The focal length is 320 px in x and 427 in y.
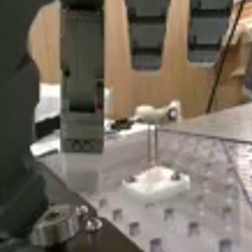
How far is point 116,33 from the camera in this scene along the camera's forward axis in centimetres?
283.1

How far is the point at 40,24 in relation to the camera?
8.275ft

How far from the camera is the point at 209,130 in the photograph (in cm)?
41.1

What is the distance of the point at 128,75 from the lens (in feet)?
9.488

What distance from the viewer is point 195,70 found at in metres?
3.278

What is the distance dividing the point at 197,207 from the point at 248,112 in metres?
0.336

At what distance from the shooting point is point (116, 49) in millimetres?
2832

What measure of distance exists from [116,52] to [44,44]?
62.5 centimetres

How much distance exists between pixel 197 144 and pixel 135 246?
215 millimetres

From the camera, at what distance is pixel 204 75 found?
3.340m

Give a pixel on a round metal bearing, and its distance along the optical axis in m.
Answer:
(56,225), 0.137 m

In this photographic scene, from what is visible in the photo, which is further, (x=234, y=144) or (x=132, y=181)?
(x=234, y=144)

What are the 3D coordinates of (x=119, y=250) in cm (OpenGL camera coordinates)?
(-0.3, -4.4, -14.4)

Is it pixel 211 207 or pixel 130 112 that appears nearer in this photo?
pixel 211 207

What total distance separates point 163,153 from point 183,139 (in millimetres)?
59

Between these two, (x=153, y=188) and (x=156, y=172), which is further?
(x=156, y=172)

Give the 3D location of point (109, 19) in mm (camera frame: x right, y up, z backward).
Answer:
(-138, 676, -2795)

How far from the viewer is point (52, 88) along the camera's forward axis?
113.1 cm
